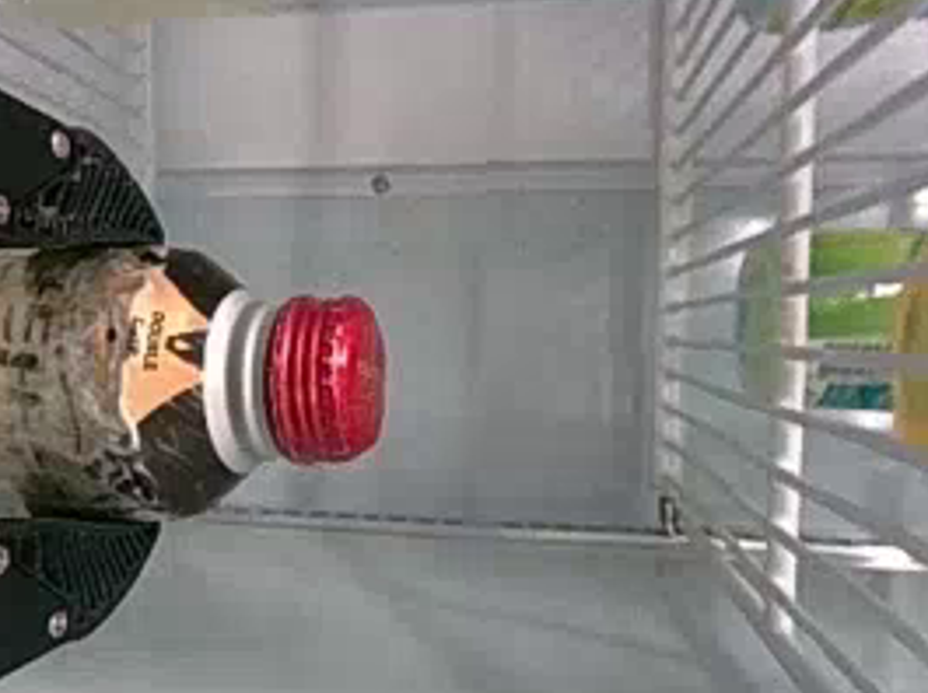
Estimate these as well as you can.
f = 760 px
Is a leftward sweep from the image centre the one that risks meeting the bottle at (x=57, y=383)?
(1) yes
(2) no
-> (1) yes
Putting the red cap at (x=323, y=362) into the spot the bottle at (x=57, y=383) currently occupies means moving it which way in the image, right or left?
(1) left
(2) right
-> (1) left
